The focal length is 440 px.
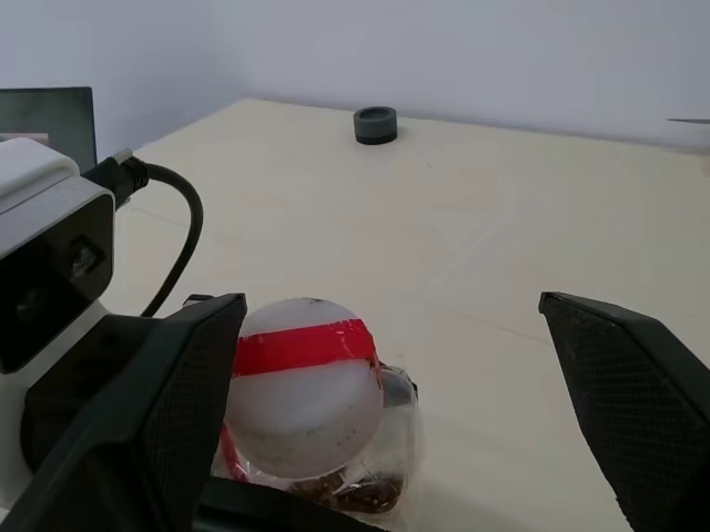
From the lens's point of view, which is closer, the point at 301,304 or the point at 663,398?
the point at 663,398

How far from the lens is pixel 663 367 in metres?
0.066

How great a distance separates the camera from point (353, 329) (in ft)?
0.360

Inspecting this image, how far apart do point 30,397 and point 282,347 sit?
7.0 centimetres

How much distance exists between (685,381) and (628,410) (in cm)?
1.1

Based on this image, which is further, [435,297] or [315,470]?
[435,297]

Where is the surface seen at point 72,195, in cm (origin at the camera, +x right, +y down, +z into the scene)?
(-7.3, -1.9, 11.3)

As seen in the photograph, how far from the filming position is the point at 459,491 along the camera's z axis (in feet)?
0.815

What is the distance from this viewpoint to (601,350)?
0.079 m

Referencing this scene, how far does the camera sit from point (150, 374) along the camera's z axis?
0.064 metres

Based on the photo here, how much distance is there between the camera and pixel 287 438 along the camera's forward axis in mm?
98

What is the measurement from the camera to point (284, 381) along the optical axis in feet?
0.332

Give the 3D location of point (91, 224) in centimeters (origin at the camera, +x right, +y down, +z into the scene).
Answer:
(-7.1, -1.2, 11.9)

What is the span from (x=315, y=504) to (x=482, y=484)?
17.6 centimetres

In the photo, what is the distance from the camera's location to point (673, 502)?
0.205 feet

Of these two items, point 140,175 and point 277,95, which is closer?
point 140,175

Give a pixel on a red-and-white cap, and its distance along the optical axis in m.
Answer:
(307, 367), 0.103 m

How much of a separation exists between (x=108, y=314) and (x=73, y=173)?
4.5cm
